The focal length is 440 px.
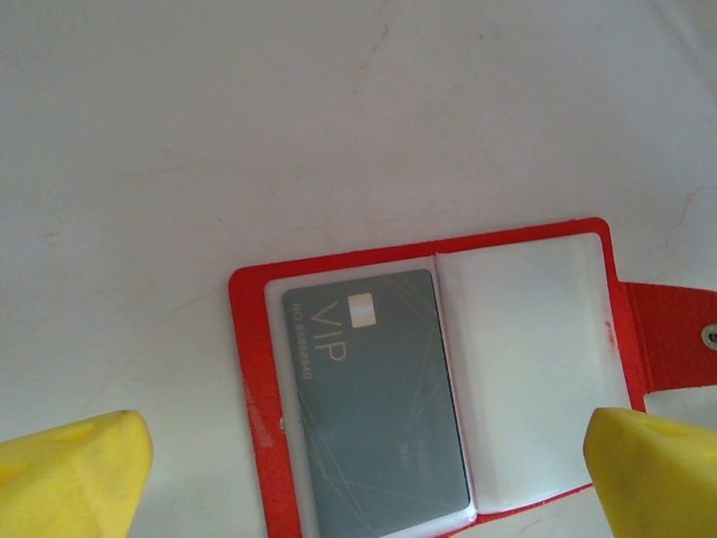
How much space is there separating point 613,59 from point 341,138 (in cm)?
14.3

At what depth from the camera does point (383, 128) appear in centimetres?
17.4

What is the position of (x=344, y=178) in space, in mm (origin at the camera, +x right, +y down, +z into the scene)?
(-6, -34, 167)

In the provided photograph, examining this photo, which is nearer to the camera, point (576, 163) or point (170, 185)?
point (170, 185)

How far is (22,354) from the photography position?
134 millimetres

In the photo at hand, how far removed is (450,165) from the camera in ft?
0.589

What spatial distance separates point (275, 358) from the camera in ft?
0.495

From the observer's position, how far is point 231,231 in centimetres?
15.4

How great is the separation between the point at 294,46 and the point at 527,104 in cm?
10.3

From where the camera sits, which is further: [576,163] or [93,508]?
[576,163]

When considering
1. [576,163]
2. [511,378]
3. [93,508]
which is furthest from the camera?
[576,163]

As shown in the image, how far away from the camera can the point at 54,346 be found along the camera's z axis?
13.7 cm

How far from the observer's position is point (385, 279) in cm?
16.2

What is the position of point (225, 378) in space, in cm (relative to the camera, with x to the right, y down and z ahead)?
(-4.5, 3.7, 14.8)

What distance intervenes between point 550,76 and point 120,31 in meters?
0.176

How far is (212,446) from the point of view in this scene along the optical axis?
0.475 ft

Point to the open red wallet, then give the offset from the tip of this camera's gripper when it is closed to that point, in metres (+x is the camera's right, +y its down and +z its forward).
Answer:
[527, 370], offset (0.065, 0.005, 0.080)

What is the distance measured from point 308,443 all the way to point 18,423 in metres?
0.089
